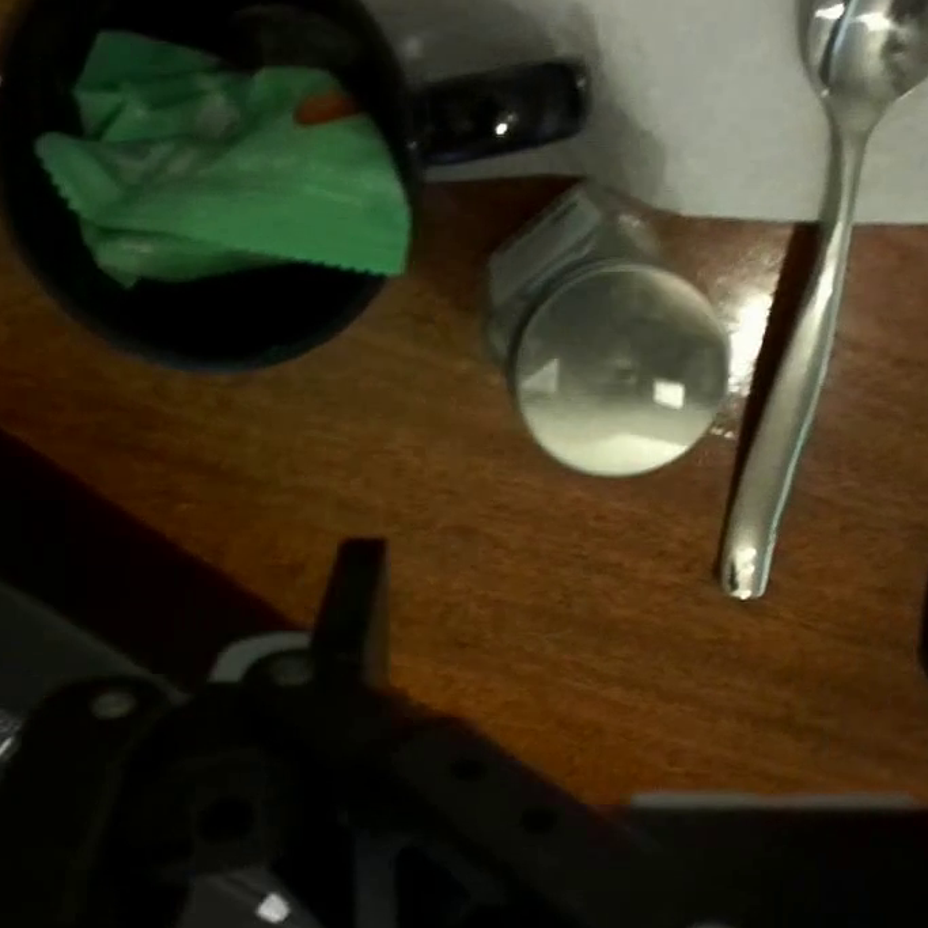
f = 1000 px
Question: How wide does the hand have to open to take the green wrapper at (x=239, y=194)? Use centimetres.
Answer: It's about 4.7 centimetres across.

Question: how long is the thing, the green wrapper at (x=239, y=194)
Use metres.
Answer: It measures roughly 0.071 metres.

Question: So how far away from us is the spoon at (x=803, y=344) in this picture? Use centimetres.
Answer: Estimated at 29.1 centimetres.

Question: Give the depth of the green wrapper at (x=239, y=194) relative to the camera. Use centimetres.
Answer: Approximately 19.1 centimetres.

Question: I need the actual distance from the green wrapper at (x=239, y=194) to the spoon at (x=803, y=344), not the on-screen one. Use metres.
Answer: Somewhere around 0.174 metres.

